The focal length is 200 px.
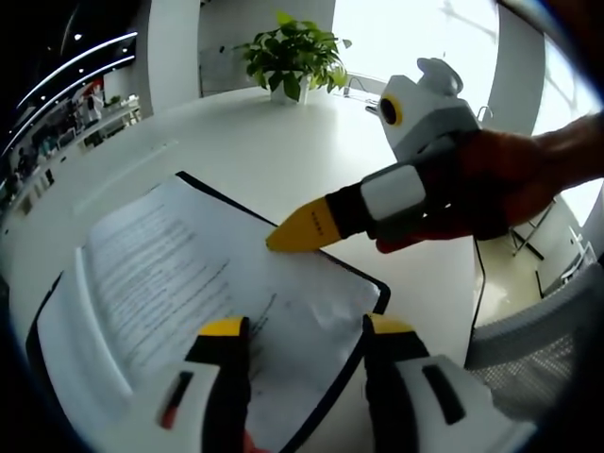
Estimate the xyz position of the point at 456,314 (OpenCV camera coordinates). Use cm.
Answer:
(14.2, 8.3, 13.3)

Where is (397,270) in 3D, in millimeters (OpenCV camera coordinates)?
(86, 41, 167)

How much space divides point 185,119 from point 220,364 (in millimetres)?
694

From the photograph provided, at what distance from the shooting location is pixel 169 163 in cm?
27.9

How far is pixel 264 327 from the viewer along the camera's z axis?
0.381 ft

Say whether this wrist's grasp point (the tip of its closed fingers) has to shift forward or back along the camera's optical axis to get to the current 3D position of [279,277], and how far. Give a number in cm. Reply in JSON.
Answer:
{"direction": "forward", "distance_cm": 2.8}

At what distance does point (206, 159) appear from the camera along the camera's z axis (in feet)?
0.935

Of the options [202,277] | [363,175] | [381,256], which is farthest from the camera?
[363,175]

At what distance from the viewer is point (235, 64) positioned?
6.678ft

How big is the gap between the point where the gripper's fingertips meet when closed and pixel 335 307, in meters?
0.022

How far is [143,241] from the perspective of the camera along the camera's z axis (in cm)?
15.2

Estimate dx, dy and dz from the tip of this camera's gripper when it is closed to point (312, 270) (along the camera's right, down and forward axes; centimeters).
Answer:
(0.2, -2.5, 3.4)

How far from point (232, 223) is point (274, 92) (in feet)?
2.012

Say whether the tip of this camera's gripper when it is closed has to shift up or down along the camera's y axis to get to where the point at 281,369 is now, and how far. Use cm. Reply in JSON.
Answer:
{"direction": "down", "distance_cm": 2.9}

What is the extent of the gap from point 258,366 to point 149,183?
298 mm

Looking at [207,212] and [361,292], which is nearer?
[361,292]

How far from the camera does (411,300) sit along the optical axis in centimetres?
14.6

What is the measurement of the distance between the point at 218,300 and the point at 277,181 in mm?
168

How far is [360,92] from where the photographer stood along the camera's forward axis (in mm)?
1249

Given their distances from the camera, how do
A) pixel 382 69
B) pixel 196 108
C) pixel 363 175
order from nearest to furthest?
1. pixel 363 175
2. pixel 196 108
3. pixel 382 69

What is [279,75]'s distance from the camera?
19.13 inches

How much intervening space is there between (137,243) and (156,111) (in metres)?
2.691

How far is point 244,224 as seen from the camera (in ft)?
0.596

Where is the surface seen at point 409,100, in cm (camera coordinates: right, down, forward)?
(7.2, -8.7, 10.4)

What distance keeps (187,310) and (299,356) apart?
0.085m

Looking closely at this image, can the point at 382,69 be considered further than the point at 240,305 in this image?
Yes

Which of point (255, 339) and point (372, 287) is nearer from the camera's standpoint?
point (255, 339)
